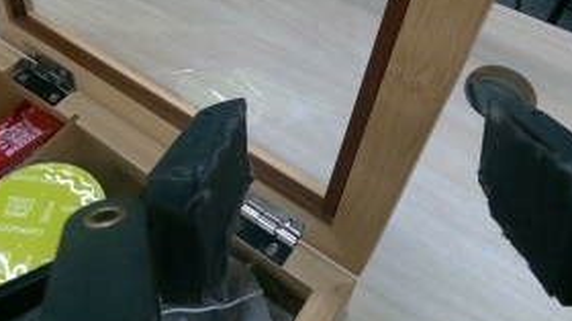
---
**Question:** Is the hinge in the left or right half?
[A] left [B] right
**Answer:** A

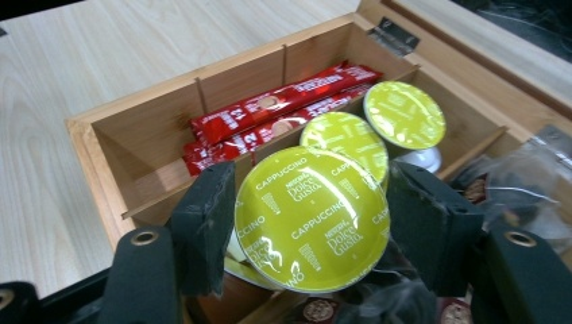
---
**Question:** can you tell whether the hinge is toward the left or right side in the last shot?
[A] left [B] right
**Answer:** B

